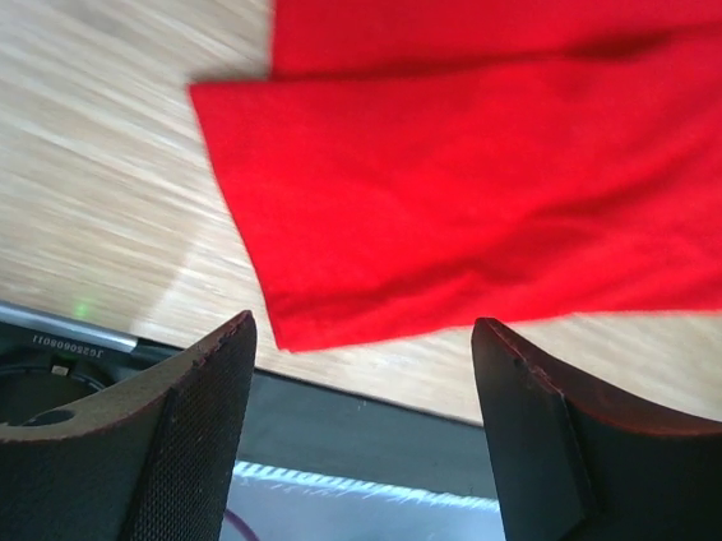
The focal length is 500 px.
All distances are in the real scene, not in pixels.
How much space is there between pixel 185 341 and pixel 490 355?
205 mm

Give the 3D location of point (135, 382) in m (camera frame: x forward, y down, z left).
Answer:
(0.097, 0.021, 0.043)

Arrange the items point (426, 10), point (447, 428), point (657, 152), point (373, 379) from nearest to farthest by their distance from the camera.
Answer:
1. point (426, 10)
2. point (657, 152)
3. point (373, 379)
4. point (447, 428)

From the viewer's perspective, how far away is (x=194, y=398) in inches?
3.82

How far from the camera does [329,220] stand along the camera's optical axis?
0.756 ft

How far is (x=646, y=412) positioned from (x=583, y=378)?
2.0cm

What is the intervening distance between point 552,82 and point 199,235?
0.541ft

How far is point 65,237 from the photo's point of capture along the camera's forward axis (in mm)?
224

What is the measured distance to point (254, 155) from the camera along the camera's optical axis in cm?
20.3

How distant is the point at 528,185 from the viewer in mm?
227

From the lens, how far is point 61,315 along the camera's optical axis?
258 millimetres

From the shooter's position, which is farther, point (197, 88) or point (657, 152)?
point (657, 152)

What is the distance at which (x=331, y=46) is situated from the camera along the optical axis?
17.6 cm

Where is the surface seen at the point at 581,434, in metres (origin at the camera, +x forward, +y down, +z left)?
(0.074, 0.025, -0.033)

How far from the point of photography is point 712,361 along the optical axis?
37.7 centimetres

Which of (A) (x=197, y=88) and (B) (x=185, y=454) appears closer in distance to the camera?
(B) (x=185, y=454)

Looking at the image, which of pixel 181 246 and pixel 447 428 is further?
pixel 447 428

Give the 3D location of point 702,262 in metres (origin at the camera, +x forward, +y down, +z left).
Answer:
(0.276, -0.005, -0.194)

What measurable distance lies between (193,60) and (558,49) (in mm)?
135

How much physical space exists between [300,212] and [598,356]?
248 millimetres

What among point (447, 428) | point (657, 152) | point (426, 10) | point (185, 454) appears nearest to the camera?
point (185, 454)

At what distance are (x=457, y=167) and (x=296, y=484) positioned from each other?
317 millimetres

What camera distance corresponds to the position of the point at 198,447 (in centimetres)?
9.9
